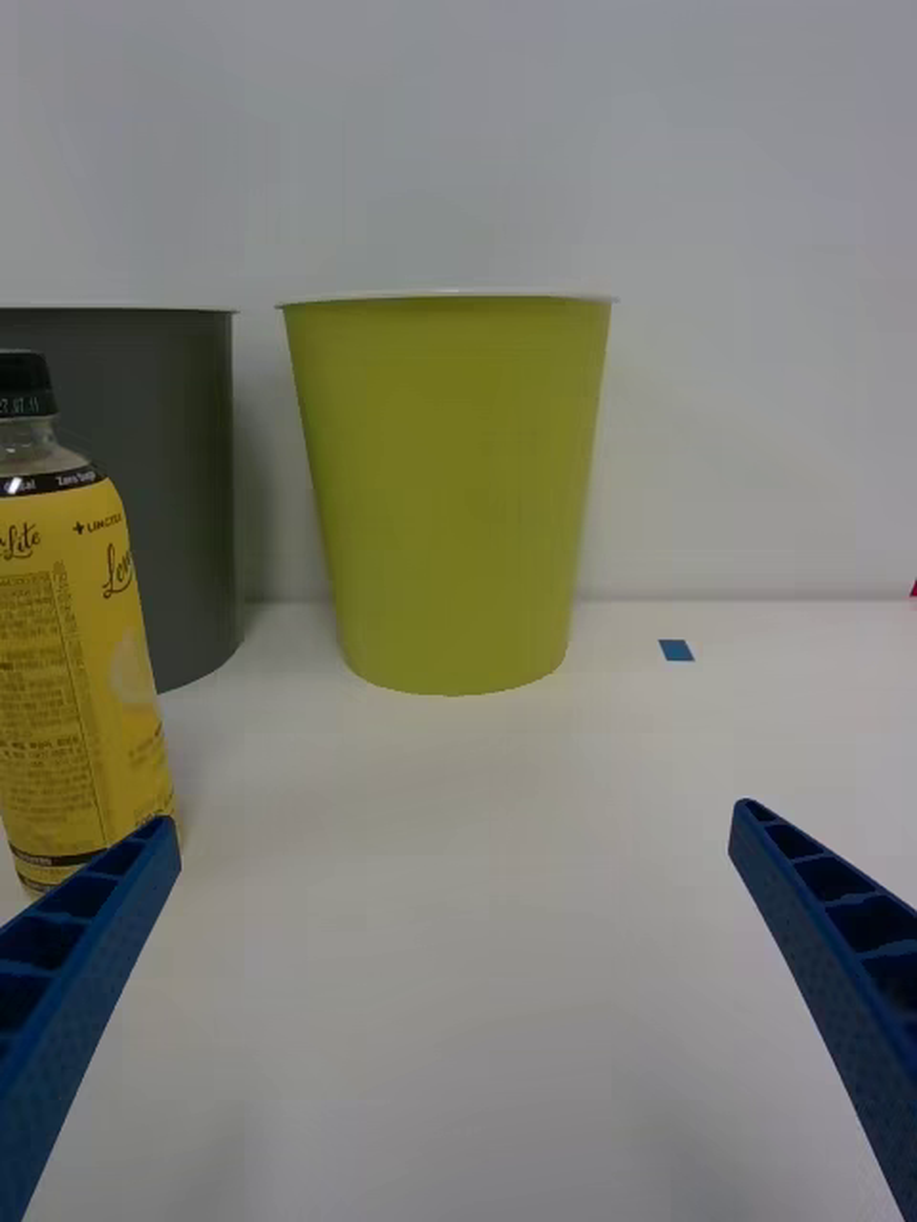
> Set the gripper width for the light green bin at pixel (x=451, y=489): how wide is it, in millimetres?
171 millimetres
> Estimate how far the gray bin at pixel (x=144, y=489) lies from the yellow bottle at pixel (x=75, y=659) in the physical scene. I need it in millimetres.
191 millimetres
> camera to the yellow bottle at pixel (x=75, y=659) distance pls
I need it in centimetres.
25.7 centimetres
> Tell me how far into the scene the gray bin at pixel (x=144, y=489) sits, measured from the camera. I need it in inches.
16.6 inches
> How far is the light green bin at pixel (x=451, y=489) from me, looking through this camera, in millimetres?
414 millimetres
